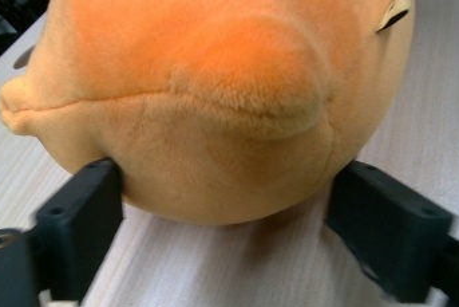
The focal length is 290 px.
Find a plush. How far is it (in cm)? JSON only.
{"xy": [228, 93], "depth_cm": 6.1}
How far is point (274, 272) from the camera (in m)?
0.108
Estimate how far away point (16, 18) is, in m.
1.357
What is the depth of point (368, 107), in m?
0.074
